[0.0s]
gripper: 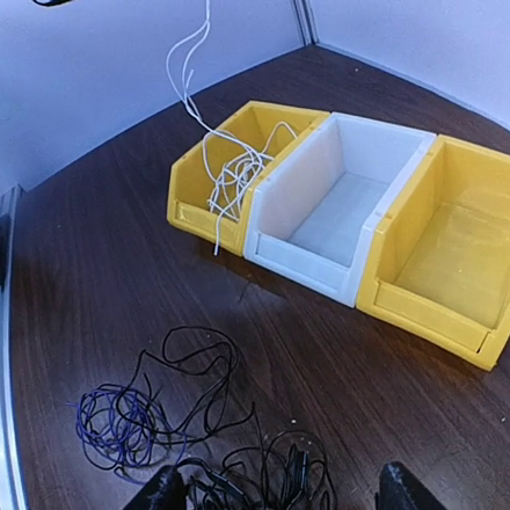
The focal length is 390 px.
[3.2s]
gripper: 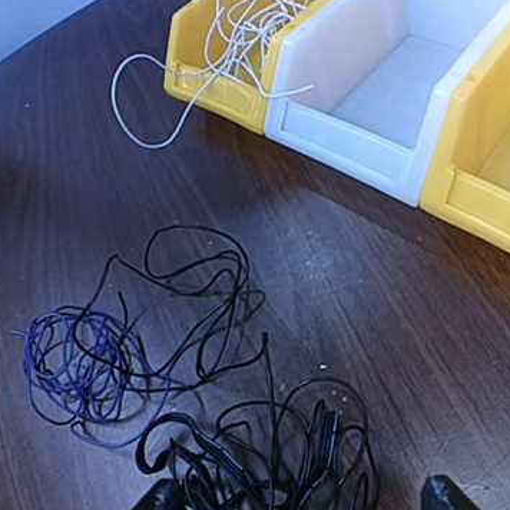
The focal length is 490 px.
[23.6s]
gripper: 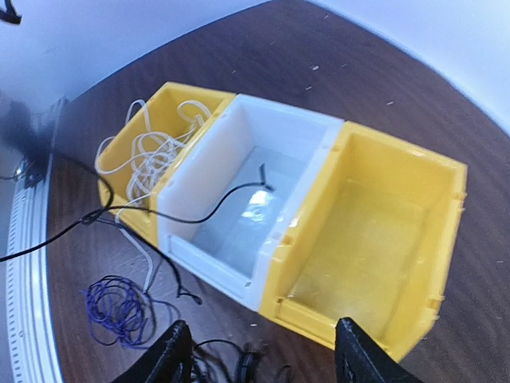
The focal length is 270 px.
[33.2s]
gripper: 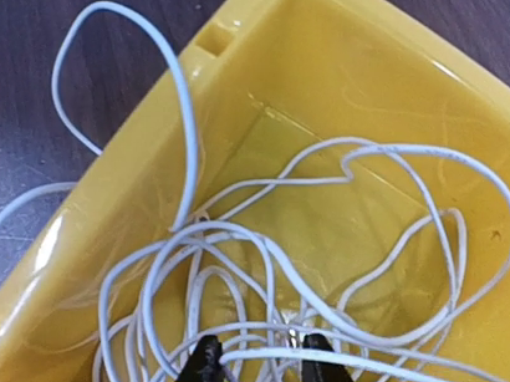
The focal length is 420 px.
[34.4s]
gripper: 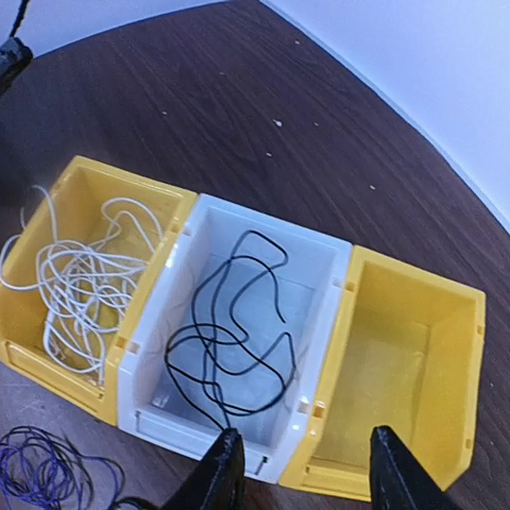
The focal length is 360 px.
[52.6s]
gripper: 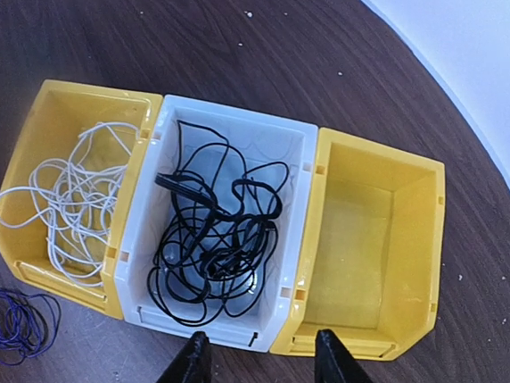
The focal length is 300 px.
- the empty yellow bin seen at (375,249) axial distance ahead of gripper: 17.2 centimetres
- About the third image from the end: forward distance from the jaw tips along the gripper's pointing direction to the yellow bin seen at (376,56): 3.7 centimetres
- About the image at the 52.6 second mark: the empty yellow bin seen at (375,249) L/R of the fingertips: Right
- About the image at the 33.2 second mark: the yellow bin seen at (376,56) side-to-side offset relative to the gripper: Right by 2.8 centimetres
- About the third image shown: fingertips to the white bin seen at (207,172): 19.9 centimetres
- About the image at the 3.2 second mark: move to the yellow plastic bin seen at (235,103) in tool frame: Left by 4.5 centimetres / up by 4.4 centimetres / forward by 28.6 centimetres
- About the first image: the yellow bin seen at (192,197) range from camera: 43.1 centimetres
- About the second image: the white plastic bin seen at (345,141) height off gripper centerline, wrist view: Up by 2.9 centimetres
